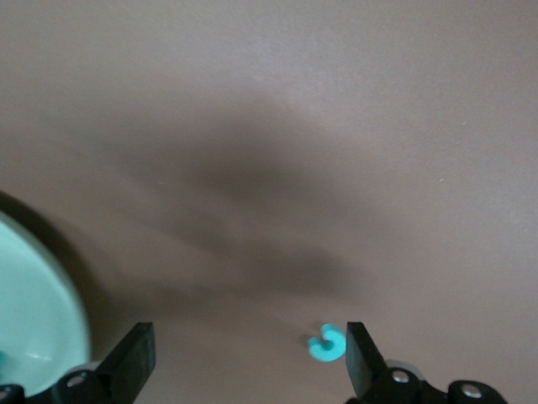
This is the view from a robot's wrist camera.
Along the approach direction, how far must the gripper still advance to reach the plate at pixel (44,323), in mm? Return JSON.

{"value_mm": 39}

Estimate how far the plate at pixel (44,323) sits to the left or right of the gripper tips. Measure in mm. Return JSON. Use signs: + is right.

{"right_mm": -134}

